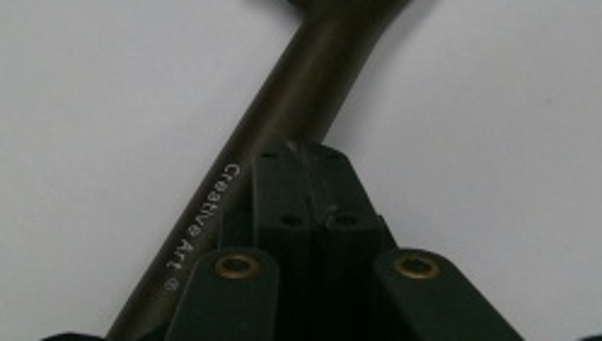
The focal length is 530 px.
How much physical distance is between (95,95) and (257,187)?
7.0 cm

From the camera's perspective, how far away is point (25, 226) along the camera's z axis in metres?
0.12

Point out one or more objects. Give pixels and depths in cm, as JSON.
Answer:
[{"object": "comb", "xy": [317, 66], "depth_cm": 11.4}]

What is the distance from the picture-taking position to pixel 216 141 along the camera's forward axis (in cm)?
12.6

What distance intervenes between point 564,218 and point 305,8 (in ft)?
0.25

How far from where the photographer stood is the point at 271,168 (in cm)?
9.4

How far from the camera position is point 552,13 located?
0.14 m

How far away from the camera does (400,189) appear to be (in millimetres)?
118

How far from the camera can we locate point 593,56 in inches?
5.25

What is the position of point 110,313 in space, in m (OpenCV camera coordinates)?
(-0.041, 0.030, 0.107)

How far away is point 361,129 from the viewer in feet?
0.41

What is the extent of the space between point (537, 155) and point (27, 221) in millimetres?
118

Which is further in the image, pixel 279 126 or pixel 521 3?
pixel 521 3

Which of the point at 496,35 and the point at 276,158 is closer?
the point at 276,158

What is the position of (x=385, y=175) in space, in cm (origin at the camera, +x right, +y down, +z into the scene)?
(1.9, 0.1, 12.0)

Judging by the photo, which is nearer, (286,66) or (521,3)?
(286,66)

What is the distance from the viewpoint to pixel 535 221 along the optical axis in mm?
114

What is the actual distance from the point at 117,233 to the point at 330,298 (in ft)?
0.20
